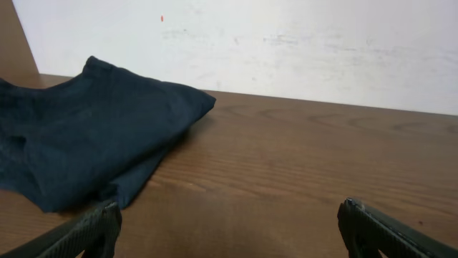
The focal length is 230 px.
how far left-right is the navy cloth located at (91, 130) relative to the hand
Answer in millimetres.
left: 165 mm
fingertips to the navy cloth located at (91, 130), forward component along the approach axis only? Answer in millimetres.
175 mm
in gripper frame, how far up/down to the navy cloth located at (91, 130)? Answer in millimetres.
down: 49 mm
